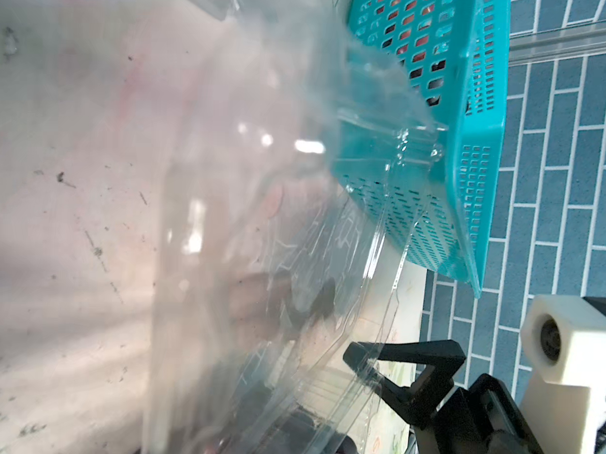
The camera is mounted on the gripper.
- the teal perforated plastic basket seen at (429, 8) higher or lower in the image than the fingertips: Higher.
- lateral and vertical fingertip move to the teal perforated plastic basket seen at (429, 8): Right 6.1 centimetres, up 12.4 centimetres.
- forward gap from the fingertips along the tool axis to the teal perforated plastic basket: 17.4 centimetres.
